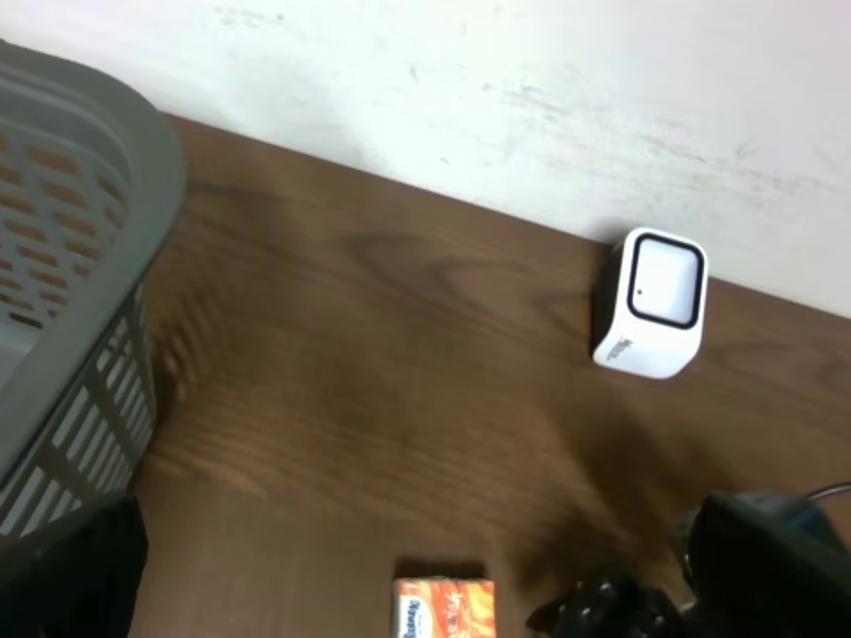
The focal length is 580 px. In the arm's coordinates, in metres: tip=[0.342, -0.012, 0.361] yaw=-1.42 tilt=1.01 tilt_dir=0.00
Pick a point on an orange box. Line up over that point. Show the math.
Orange box: at (447, 608)
Where the gripper would land: (289, 628)
Gap right in the image: about 0.107 m
Gap up in the image: about 0.013 m
Image right, in the arm's axes = (cos(yaw), sin(yaw)) = (cos(-1.42), sin(-1.42)) = (0.150, -0.989)
Image up, in the arm's axes = (-sin(yaw), cos(yaw)) = (0.989, 0.150)
Move = gap right * image right + gap up * image up = 0.107 * (0.150, -0.989) + 0.013 * (0.989, 0.150) = (0.029, -0.104) m
Target = tip + move = (0.342, -0.012) + (0.029, -0.104) = (0.371, -0.116) m
Length of the move = sqrt(0.029^2 + (-0.104)^2) = 0.108 m
Lined up before moving (within 0.02 m)? 0.108 >= 0.02, so no
